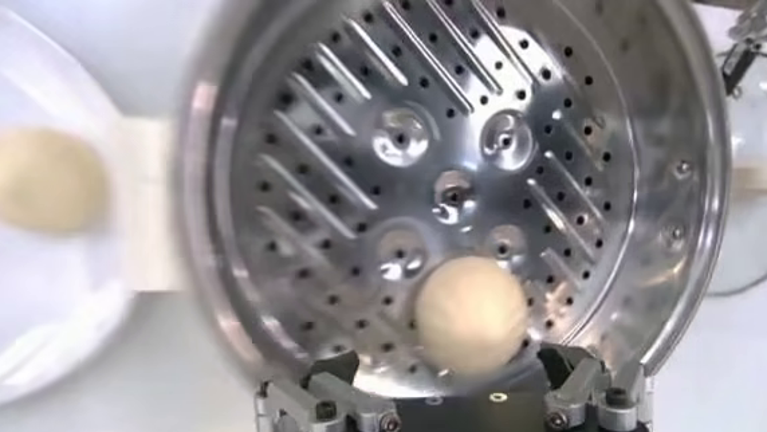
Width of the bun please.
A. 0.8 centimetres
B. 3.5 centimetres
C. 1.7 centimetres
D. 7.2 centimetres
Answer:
D. 7.2 centimetres
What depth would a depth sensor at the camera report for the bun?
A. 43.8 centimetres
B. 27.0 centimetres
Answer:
B. 27.0 centimetres
